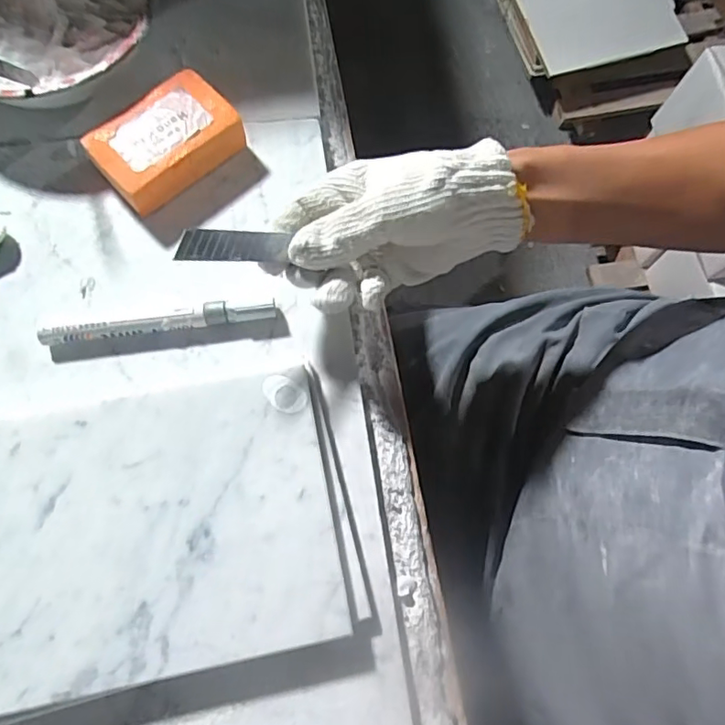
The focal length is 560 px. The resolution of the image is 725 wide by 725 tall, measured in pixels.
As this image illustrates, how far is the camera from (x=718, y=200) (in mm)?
311

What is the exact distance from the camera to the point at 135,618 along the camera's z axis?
0.289 m

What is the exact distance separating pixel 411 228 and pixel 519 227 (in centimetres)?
6.5

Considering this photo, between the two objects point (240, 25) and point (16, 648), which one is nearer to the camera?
point (16, 648)

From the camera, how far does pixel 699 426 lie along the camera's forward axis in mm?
290

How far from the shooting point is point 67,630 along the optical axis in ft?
0.940

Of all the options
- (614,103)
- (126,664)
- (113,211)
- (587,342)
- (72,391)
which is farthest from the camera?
(614,103)

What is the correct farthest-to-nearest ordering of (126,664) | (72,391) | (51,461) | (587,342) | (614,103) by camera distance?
(614,103)
(587,342)
(72,391)
(51,461)
(126,664)

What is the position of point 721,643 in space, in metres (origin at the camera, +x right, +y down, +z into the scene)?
(0.170, 0.133, 0.265)

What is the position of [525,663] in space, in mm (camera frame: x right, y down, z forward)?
(117, 216, 402)

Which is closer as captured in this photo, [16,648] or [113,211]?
[16,648]

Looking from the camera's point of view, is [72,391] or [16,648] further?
[72,391]

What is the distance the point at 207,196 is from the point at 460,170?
0.187 metres

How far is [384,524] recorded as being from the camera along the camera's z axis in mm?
334

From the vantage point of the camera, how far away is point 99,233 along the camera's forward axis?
380mm

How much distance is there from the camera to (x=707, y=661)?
27.0 cm

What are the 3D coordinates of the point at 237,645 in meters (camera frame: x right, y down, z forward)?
(-0.064, 0.144, 0.285)

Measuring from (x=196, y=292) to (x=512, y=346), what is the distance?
23.9 centimetres

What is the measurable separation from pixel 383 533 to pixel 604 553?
13.0 cm

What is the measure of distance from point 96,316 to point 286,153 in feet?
0.575

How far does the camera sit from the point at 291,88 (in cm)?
43.1

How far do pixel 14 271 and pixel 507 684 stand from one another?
0.458 metres

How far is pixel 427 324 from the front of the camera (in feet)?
1.615
